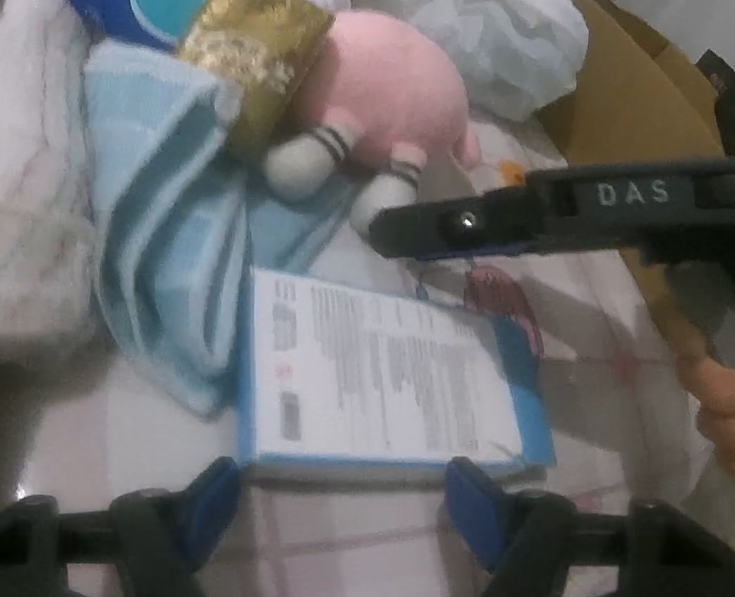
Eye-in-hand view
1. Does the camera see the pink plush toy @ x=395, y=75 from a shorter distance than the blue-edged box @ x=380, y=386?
nope
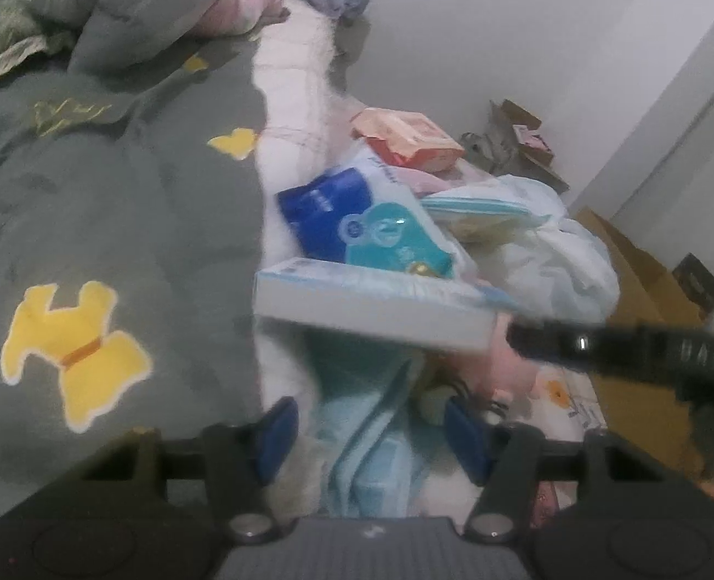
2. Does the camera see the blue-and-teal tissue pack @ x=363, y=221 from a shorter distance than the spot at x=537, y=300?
yep
